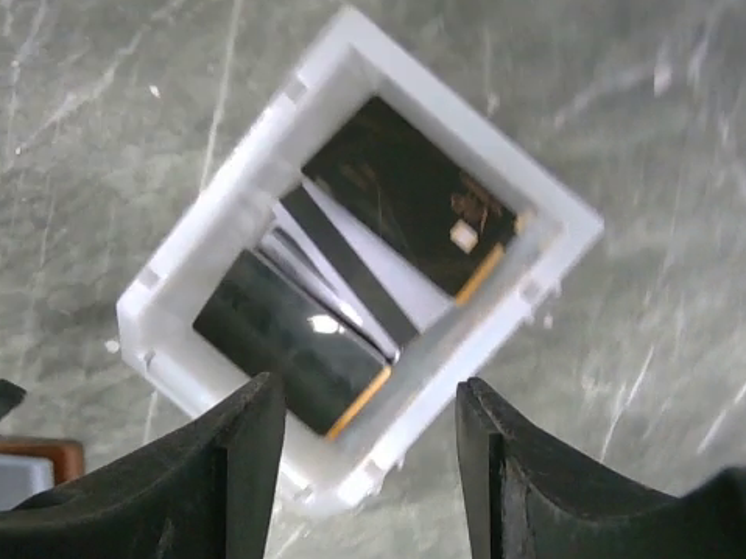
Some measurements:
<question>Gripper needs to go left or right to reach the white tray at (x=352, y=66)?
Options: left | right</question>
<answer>left</answer>
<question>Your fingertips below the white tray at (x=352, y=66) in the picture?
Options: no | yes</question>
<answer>yes</answer>
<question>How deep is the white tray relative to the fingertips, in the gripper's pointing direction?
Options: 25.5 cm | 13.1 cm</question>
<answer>13.1 cm</answer>
